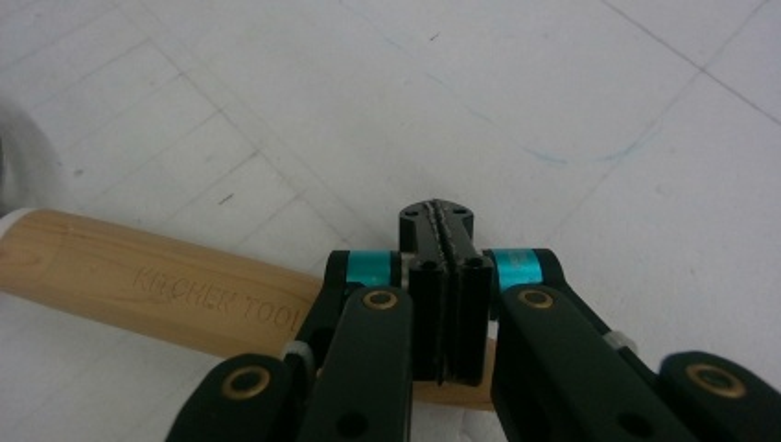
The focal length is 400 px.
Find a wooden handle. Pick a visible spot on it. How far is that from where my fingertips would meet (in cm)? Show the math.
Where the fingertips would meet: pixel (421, 244), depth ~ 11.2 cm
Wooden handle: pixel (212, 301), depth ~ 8.9 cm
Ahead = object depth - fingertip depth = 8.9 - 11.2 = -2.3 cm
Right of the fingertips ~ -4.8 cm
Down from the fingertips ~ 1.1 cm
Total distance = sqrt(ahead**2 + right**2 + down**2) = sqrt((-2.3)**2 + (-4.8)**2 + 1.1**2) = 5.4 cm
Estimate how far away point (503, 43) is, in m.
0.14
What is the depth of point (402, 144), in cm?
12.3
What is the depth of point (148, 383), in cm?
9.8
